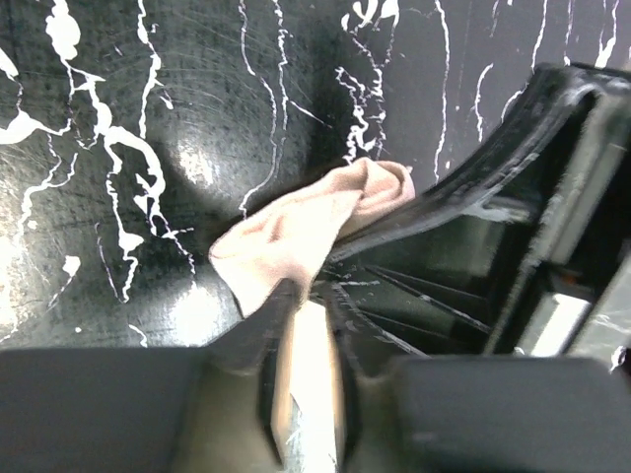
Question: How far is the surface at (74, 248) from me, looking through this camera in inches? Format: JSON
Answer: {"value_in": 5.4}

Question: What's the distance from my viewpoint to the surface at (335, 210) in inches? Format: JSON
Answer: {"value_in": 6.1}

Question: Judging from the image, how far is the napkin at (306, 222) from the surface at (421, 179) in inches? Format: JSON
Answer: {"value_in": 3.2}

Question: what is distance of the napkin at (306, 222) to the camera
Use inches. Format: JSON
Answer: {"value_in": 6.0}

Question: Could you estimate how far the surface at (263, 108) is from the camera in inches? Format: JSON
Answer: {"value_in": 6.1}

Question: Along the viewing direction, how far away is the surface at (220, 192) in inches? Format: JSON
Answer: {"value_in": 6.1}

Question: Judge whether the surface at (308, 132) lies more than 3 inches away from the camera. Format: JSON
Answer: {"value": true}

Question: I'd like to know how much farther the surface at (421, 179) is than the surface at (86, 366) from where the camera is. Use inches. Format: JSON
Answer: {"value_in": 6.7}

